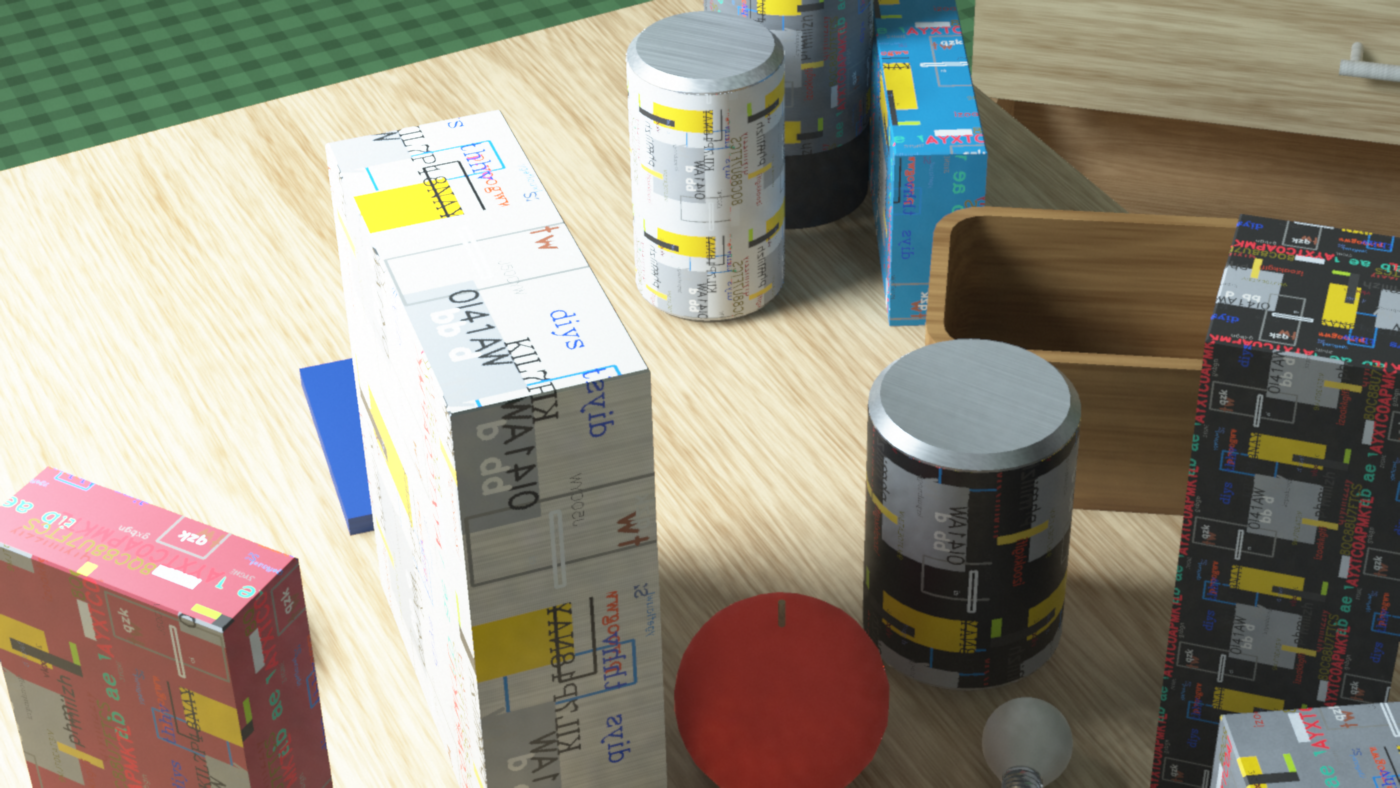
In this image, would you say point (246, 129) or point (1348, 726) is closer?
point (1348, 726)

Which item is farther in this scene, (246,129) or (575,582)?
(246,129)

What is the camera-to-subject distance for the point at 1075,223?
1.036 meters

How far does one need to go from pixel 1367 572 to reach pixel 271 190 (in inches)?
23.67

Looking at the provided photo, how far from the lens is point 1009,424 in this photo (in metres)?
0.864

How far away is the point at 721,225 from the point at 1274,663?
34.5 cm

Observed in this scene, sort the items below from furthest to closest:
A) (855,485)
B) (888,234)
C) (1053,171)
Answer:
(1053,171)
(888,234)
(855,485)

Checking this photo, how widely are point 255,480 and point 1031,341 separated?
33.0 cm

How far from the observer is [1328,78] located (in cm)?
173.2

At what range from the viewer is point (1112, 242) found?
3.410 ft

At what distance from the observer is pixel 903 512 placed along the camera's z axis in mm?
876

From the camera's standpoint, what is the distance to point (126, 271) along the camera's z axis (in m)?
1.147

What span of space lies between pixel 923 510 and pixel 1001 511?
0.027 metres

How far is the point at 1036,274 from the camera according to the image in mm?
1054

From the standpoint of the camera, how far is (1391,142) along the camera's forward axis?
1.748m

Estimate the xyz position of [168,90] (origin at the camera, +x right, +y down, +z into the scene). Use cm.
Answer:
(-52.5, -30.0, 249.4)

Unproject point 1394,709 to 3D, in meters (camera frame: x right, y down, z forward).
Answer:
(0.210, 0.095, 0.763)
